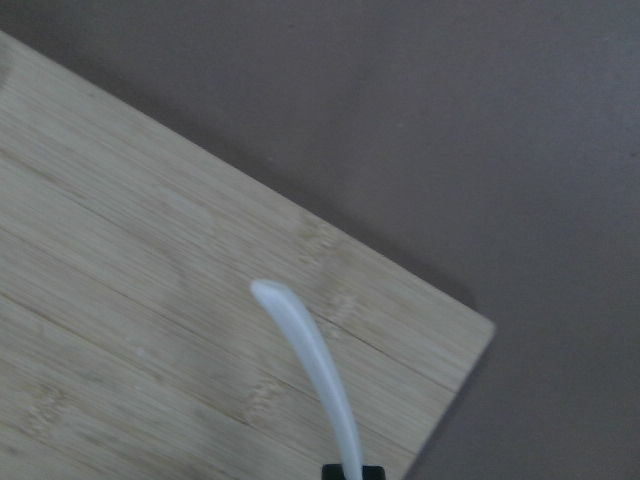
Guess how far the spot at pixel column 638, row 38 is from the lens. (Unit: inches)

About 8.2 inches from the camera.

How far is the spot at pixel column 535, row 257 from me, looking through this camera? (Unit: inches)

8.3 inches or so.

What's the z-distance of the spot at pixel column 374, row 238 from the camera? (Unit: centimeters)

20.3 centimeters.

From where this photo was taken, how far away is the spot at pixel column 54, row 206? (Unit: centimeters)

Roughly 17.7 centimeters.

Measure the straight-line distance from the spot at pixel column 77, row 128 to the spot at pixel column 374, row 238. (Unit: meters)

roughly 0.126 meters

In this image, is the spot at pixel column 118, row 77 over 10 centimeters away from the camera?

yes

